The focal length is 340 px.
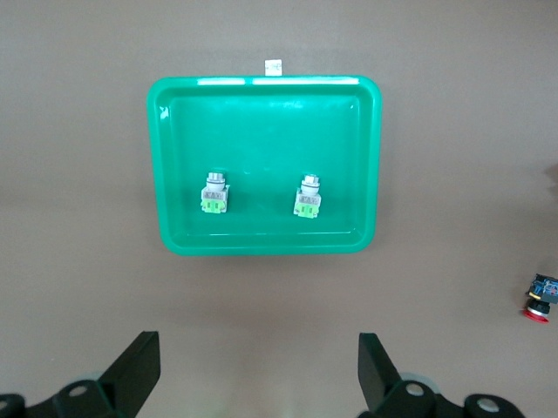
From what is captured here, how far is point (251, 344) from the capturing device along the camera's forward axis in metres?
0.608

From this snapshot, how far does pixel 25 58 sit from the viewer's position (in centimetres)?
47.9

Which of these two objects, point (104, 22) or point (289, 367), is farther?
point (289, 367)

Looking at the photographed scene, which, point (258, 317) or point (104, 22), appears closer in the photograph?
point (104, 22)

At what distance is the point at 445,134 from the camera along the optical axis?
519 mm

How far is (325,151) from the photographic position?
52.4 cm

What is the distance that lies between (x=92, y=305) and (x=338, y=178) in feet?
1.549

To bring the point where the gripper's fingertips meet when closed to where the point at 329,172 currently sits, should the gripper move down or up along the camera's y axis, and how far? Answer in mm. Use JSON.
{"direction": "up", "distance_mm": 125}

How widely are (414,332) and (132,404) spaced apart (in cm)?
58.6

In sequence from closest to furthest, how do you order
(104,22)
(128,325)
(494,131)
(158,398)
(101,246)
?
(104,22), (494,131), (101,246), (128,325), (158,398)

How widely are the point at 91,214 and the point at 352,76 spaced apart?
0.455m

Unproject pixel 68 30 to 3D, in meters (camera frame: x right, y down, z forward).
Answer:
(-0.300, -0.256, 0.471)

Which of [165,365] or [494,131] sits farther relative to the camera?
[165,365]

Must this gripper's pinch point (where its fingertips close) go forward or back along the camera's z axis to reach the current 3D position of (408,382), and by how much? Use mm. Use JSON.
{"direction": "back", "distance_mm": 55}

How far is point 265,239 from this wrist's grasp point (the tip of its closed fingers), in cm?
38.0

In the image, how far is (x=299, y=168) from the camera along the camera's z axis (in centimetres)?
53.0

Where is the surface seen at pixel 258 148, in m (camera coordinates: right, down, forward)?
(-0.036, -0.099, 0.520)

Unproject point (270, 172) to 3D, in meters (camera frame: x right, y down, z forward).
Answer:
(-0.017, -0.063, 0.530)

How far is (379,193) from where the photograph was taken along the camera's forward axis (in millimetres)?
542

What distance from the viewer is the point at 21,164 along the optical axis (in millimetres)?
517

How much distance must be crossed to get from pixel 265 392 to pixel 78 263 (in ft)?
1.337

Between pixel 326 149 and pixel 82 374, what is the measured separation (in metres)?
0.596

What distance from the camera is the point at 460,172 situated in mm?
535

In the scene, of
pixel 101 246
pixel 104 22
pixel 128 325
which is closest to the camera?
pixel 104 22

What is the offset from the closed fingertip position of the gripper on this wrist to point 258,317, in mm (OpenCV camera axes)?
(-30, 122, 430)

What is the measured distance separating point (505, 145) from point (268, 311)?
47.1cm

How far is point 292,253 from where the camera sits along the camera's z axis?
21.02 inches
